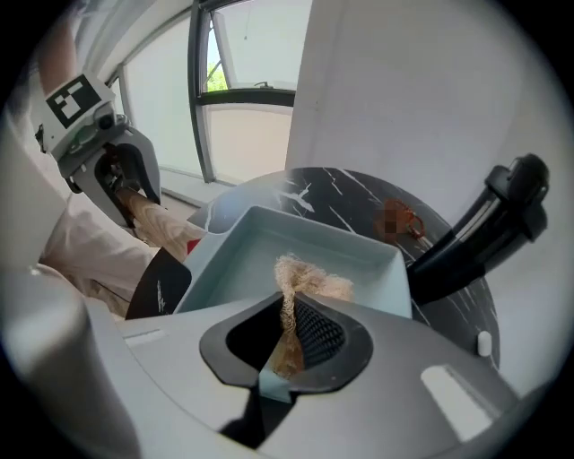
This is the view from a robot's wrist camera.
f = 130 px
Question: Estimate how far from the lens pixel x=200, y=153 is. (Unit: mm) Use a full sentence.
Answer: The z-distance from the camera to pixel x=200, y=153 is 1062 mm.

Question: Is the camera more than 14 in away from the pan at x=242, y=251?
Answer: No.

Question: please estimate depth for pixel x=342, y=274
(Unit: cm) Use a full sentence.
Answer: The depth of pixel x=342, y=274 is 15 cm.

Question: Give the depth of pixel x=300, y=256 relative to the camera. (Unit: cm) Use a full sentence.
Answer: From where the picture was taken, pixel x=300, y=256 is about 16 cm away.

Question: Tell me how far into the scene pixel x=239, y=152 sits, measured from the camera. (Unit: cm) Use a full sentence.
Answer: Measured from the camera, pixel x=239, y=152 is 106 cm away.

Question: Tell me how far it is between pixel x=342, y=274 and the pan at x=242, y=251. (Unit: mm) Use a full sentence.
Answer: The 3D distance between pixel x=342, y=274 and the pan at x=242, y=251 comes to 124 mm.

